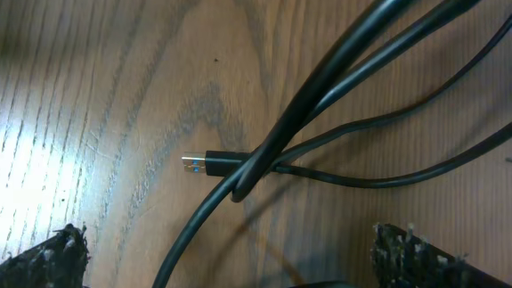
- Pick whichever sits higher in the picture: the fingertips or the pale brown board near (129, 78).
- the pale brown board near (129, 78)
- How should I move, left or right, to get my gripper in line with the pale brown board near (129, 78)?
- left
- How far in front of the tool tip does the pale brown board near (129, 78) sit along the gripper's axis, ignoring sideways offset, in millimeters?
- 90mm
